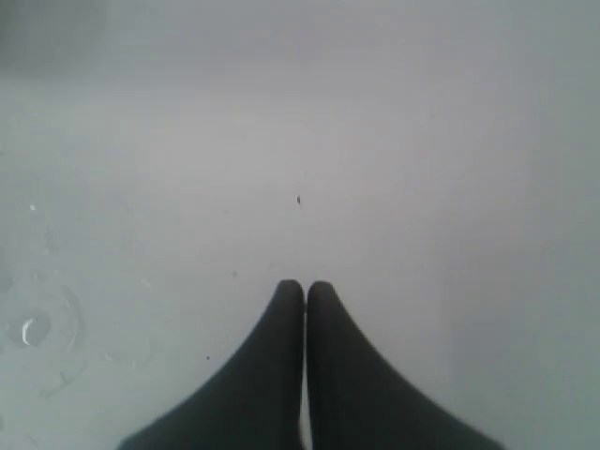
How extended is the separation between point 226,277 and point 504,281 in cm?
14.2

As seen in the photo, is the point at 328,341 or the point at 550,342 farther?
the point at 550,342

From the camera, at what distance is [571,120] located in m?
0.262

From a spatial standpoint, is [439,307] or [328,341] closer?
[328,341]

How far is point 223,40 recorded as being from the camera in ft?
0.906

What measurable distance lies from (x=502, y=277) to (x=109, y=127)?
0.226 metres

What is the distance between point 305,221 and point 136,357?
107 millimetres

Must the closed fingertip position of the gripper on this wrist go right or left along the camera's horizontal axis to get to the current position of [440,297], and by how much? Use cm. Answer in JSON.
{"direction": "right", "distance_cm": 7.0}

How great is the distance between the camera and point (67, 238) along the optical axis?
0.244 meters

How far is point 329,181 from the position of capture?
25.3cm

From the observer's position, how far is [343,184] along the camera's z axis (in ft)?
0.828

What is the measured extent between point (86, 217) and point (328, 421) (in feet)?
0.715

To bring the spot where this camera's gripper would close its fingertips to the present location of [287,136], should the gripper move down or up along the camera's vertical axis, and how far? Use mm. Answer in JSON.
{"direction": "up", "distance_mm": 72}

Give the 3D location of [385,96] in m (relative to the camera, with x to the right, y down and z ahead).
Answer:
(0.050, -0.063, 0.267)

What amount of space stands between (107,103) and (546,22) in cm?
26.3

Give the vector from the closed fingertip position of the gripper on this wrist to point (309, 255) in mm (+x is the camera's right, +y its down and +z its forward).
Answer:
(4, -7, 121)

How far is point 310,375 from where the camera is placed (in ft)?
0.324

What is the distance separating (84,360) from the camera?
22.7 cm

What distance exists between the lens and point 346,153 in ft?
0.844

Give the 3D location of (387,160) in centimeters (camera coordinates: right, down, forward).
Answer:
(4.9, -2.4, 25.6)

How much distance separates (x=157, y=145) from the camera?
0.849 ft

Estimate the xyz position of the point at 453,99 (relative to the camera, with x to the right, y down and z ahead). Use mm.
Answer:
(89, -60, 266)

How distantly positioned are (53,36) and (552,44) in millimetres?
295

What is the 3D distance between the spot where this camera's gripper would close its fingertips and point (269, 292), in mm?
117

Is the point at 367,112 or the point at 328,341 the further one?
the point at 367,112
